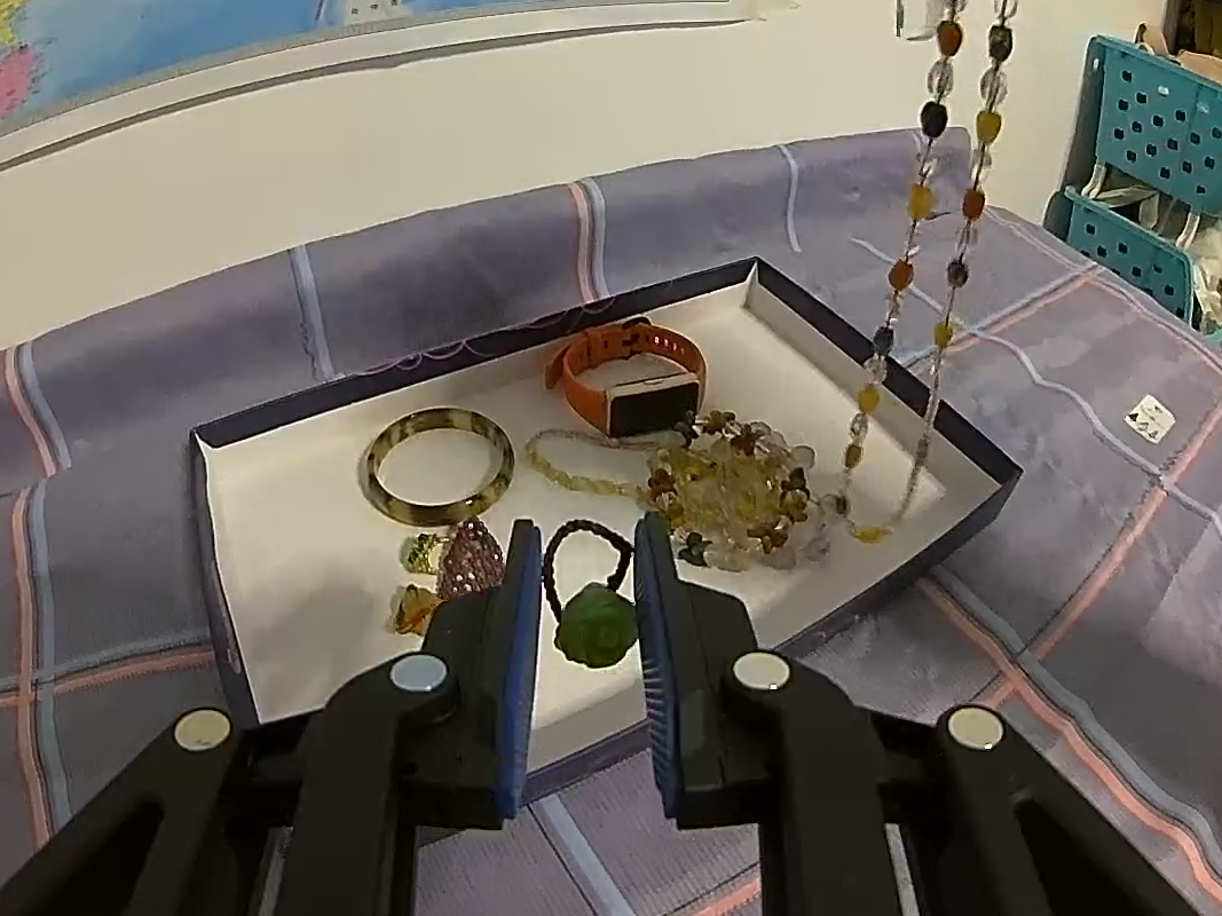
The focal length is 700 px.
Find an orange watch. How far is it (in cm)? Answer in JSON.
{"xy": [627, 409], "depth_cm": 29.9}
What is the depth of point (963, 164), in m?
0.578
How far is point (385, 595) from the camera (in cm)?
24.1
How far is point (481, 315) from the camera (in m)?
0.405
